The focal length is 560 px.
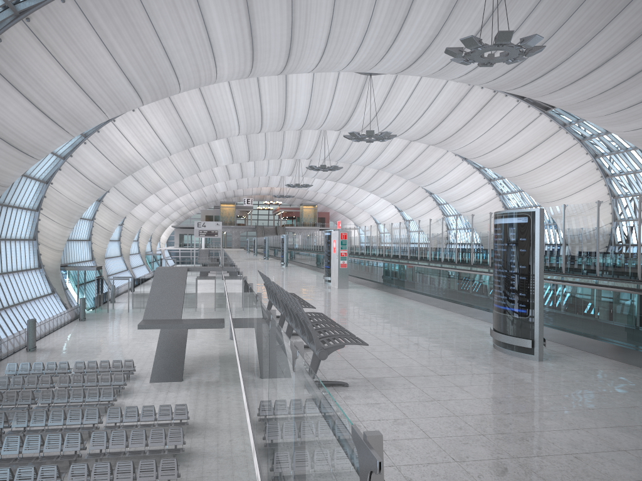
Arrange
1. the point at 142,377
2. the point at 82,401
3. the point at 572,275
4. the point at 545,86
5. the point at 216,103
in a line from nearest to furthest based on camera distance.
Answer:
1. the point at 572,275
2. the point at 82,401
3. the point at 142,377
4. the point at 545,86
5. the point at 216,103

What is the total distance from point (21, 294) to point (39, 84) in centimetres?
1871

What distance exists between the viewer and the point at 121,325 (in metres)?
41.9

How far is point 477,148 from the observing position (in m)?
51.0

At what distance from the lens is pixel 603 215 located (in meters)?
9.54

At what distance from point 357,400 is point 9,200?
122ft

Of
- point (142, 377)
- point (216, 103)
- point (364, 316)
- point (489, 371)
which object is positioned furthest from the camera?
point (216, 103)

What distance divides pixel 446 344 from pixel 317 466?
6.71 meters

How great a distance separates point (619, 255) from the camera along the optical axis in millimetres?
9144

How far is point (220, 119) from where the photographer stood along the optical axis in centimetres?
4469

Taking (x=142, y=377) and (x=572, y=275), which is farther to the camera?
(x=142, y=377)

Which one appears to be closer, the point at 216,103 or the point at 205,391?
the point at 205,391

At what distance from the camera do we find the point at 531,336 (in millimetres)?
6874

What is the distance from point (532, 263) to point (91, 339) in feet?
113

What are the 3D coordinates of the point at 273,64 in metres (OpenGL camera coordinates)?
(-2.60, 9.68, -30.49)

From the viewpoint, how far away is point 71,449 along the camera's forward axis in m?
15.8

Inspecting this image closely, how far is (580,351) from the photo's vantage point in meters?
7.46

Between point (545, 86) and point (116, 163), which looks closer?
point (545, 86)

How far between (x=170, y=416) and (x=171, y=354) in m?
9.18

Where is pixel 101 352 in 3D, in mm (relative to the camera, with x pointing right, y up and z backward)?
(-12623, -6428, -31937)

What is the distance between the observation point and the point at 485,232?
1373 centimetres

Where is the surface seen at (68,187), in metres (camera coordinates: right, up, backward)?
(-19.40, 4.06, -42.65)

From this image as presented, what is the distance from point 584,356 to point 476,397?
2.73 m
